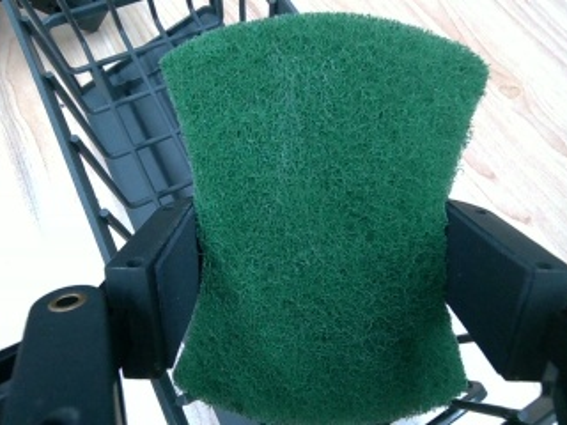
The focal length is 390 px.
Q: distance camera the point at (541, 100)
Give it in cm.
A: 26.3 cm.
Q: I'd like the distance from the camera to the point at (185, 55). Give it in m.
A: 0.082 m.
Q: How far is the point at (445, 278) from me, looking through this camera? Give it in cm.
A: 8.8 cm.
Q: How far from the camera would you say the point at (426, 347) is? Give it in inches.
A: 3.3 in.
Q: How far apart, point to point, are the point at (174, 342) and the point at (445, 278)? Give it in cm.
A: 6.1 cm.
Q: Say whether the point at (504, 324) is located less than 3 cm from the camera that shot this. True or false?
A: False.
